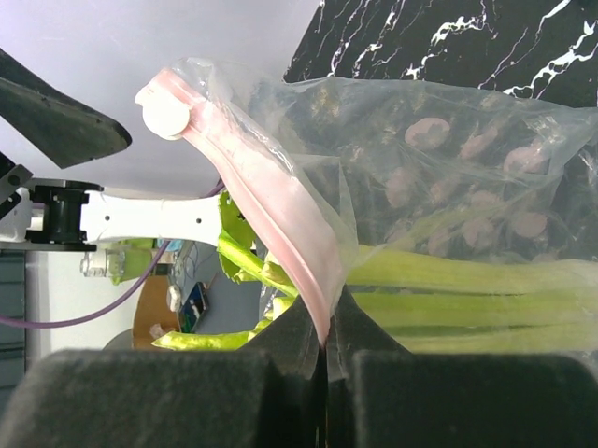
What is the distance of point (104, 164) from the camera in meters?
0.750

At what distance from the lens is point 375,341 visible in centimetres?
8.3

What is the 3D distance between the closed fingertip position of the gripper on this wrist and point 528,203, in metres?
0.278

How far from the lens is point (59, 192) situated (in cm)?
51.8

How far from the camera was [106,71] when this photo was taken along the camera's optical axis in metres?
0.631

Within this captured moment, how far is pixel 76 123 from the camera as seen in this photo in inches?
8.10

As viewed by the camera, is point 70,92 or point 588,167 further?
point 70,92

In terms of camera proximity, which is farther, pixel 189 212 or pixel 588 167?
pixel 189 212

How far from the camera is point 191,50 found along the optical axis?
0.652m

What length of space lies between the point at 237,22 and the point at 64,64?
25.8 cm

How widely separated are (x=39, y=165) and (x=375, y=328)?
0.751 m

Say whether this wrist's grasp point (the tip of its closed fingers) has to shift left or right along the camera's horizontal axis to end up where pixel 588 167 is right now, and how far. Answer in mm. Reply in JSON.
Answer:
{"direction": "right", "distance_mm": 227}

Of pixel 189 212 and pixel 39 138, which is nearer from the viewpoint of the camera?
pixel 39 138

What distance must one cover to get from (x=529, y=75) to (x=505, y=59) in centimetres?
3.2

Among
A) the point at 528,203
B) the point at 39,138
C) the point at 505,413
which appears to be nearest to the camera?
the point at 505,413

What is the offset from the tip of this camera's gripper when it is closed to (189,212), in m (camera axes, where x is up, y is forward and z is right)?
(0.034, 0.342, -0.139)

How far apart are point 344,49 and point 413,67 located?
13.9 cm

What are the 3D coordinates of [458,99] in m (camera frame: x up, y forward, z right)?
(0.130, 0.411, 0.167)

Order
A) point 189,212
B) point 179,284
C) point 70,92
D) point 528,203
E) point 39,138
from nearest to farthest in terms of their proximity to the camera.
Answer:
1. point 39,138
2. point 528,203
3. point 189,212
4. point 70,92
5. point 179,284

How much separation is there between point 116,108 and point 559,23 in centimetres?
62.4

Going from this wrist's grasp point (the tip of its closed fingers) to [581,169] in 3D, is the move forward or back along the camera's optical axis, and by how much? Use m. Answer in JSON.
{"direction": "forward", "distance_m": 0.167}

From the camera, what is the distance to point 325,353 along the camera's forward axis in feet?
0.263

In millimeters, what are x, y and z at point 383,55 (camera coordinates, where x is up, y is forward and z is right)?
(213, 506, 108)

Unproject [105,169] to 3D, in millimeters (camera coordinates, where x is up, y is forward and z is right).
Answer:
(98, 756, -347)

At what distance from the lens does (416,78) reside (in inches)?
18.14

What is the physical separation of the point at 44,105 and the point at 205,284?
0.718 meters

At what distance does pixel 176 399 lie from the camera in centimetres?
3.2
